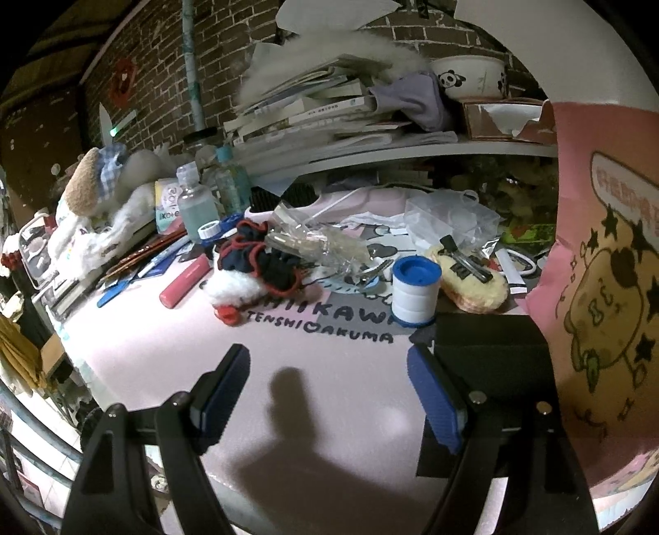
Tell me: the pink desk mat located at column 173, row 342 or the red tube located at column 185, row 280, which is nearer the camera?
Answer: pink desk mat
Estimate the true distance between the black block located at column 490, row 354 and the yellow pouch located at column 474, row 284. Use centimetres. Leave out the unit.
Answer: 5.1
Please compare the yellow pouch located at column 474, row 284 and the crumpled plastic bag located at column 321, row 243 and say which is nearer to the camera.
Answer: yellow pouch
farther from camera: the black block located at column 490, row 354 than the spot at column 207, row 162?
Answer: no
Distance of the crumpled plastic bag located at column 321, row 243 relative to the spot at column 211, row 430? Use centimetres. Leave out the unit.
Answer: 14.9
